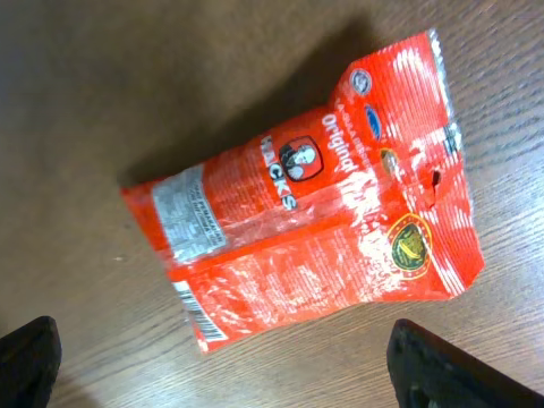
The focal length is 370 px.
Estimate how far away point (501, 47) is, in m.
0.15
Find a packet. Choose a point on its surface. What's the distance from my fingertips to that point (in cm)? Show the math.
Where the fingertips would meet: at (221, 337), depth ≈ 9.5 cm
Packet: at (311, 187), depth ≈ 16.2 cm
Forward = object depth − fingertip depth = 16.2 − 9.5 = 6.7 cm
Right of the fingertips ≈ 3.9 cm
Down from the fingertips ≈ -4.1 cm
Total distance = √(forward² + right² + down²) = √(6.7² + 3.9² + (-4.1)²) = 8.8 cm
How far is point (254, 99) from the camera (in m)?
0.18
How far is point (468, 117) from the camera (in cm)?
15.8
